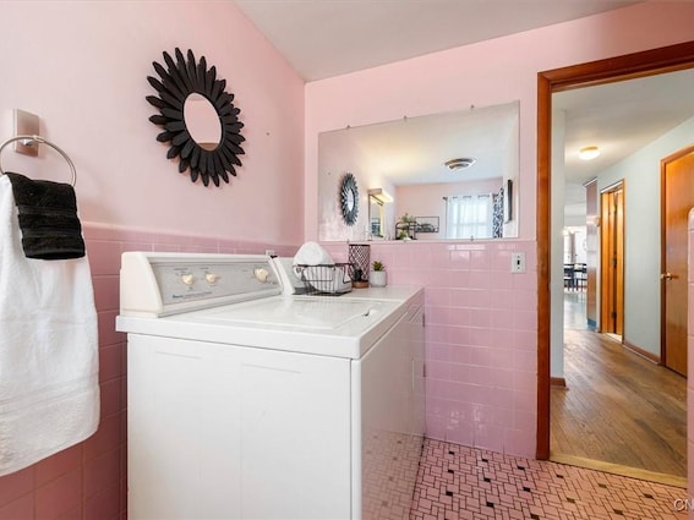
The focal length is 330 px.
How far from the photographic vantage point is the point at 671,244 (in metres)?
3.21

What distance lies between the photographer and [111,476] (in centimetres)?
103

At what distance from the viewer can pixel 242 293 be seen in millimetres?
1266

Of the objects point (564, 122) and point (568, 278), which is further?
point (568, 278)

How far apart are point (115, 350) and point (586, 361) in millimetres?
4071

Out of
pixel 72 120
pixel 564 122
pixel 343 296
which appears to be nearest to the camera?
pixel 72 120

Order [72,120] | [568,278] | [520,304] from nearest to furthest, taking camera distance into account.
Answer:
[72,120] < [520,304] < [568,278]

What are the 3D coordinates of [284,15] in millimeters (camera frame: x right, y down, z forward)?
(-314, -1214, 1627)

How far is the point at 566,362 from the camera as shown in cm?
343

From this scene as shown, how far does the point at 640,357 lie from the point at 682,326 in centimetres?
72

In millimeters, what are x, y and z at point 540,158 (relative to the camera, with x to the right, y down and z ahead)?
(1008, -532, 1785)

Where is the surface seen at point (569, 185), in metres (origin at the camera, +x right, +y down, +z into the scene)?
(3.68, -1.24, 5.68)

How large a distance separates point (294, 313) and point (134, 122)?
86cm

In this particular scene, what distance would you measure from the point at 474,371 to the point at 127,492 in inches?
65.5

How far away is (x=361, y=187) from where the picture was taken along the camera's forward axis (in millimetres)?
2232

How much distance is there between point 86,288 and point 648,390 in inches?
146

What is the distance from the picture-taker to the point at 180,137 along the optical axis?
1.26 meters

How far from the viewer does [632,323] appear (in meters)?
3.93

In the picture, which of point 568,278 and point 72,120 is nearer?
point 72,120

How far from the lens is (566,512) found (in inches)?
56.1

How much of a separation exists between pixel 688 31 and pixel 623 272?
3425mm

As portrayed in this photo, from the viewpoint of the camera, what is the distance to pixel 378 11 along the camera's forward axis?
1.62 metres

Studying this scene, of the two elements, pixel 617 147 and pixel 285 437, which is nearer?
pixel 285 437
